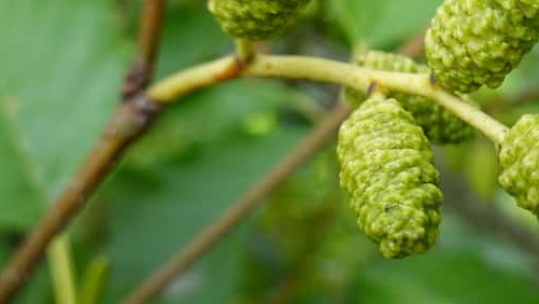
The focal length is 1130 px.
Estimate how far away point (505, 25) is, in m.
0.097
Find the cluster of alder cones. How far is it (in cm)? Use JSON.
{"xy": [459, 64], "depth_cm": 9.9}
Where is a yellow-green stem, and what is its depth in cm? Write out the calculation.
Position in the image: (324, 74)
Edge pixels: (153, 85), (505, 126)
Apparent size = sqrt((505 - 153)^2 + (126 - 85)^2) = 354 px
True size ≈ 3.4 cm
Distance = focal length * true size / apparent size = 1130 * 3.4 / 354 = 10.9 cm
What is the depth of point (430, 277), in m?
0.247
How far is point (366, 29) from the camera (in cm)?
17.0
